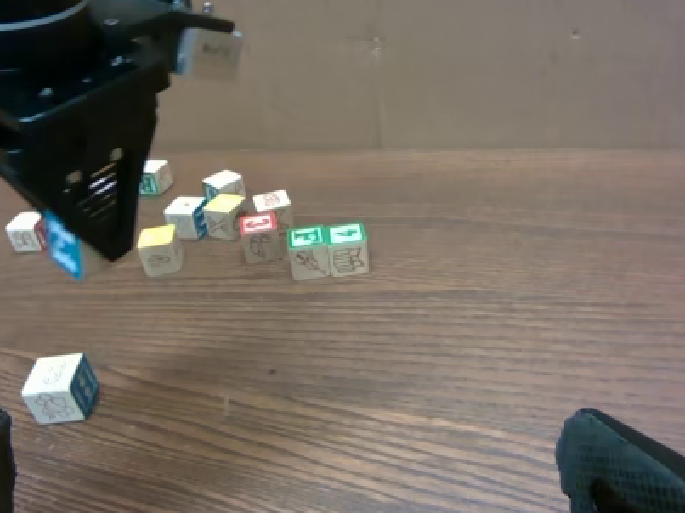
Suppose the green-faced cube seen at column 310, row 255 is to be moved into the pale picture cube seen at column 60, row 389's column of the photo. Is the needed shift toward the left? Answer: yes
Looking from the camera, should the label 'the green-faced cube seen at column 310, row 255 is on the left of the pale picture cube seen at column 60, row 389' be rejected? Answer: yes
